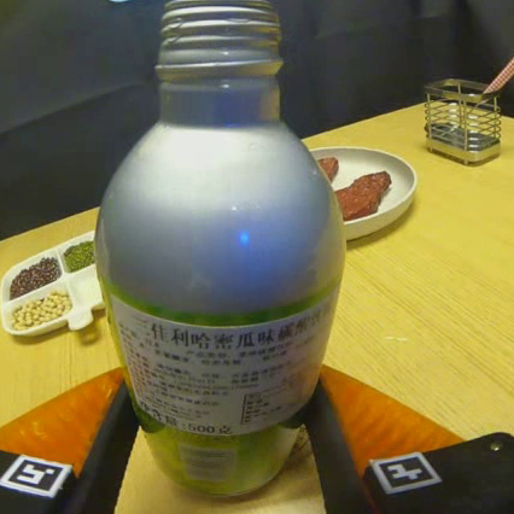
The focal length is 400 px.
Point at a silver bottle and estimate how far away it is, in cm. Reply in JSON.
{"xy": [218, 238], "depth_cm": 7.6}
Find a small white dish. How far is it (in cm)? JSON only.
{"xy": [358, 159], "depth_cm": 45.1}
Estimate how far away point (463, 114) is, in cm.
43.2
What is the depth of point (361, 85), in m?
0.73
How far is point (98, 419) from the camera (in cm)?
10.3
